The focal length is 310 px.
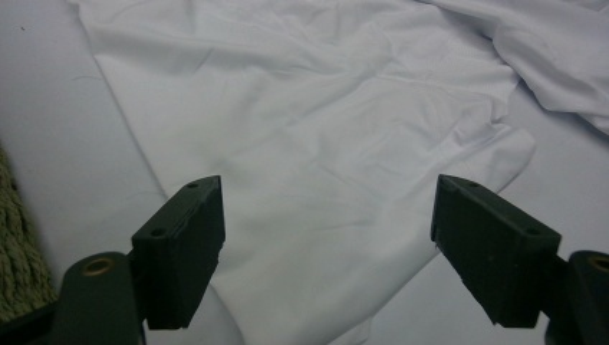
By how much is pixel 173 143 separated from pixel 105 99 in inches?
2.19

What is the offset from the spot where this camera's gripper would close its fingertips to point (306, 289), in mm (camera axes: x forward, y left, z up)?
(51, 8, -54)

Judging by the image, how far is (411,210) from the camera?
0.193m

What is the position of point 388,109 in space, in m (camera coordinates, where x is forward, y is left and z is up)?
(0.226, -0.061, 0.045)

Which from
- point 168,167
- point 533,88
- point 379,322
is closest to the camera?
point 379,322

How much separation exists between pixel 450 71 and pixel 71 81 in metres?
0.277

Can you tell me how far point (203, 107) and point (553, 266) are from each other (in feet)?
0.642

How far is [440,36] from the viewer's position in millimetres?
270

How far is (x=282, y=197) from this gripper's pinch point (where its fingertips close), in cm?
7.6

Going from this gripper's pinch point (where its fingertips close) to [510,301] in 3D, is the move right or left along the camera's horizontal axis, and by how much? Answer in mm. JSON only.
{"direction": "right", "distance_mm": 36}

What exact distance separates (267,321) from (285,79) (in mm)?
158

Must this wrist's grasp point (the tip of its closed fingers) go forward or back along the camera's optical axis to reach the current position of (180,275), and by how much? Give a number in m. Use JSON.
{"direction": "back", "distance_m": 0.044}

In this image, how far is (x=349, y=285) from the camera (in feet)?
0.552

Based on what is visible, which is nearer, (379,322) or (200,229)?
(200,229)

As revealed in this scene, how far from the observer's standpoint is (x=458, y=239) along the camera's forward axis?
8.7 cm

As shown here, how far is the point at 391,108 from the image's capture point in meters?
0.227

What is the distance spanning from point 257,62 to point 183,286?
0.192 metres

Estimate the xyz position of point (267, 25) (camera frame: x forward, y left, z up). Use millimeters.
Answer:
(248, 29, 118)

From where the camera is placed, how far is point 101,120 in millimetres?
193

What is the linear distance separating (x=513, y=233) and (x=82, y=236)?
18.9 centimetres

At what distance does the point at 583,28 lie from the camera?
298 mm

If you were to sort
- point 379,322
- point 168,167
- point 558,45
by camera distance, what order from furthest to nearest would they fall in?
point 558,45, point 168,167, point 379,322

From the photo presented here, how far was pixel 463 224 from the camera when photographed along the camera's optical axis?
8.5 cm

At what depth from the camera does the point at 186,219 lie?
74mm

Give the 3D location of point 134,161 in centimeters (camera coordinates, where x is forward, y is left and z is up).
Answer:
(18.4, 10.1, 0.7)

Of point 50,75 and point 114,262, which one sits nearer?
point 114,262

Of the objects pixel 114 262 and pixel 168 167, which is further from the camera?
pixel 168 167
